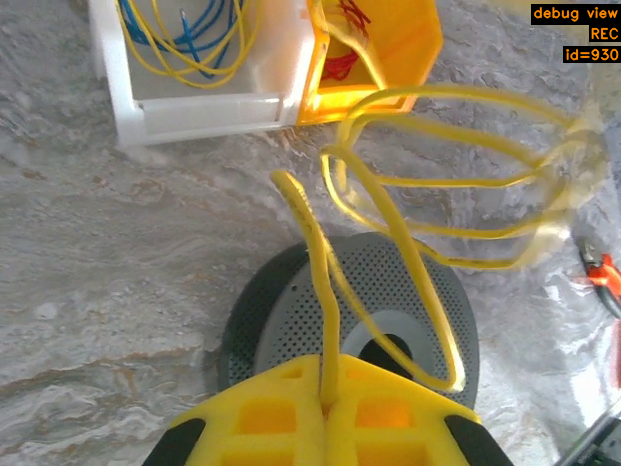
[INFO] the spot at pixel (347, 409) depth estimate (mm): 67
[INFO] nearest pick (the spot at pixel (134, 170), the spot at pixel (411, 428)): spot at pixel (411, 428)
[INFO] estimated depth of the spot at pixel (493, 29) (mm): 465
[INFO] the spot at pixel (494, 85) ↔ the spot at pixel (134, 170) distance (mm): 418
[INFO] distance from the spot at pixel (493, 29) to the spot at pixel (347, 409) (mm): 533
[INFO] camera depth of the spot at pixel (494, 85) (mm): 458
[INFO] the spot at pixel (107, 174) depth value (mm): 246
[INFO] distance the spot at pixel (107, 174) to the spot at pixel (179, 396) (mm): 156
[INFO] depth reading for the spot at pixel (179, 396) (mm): 260
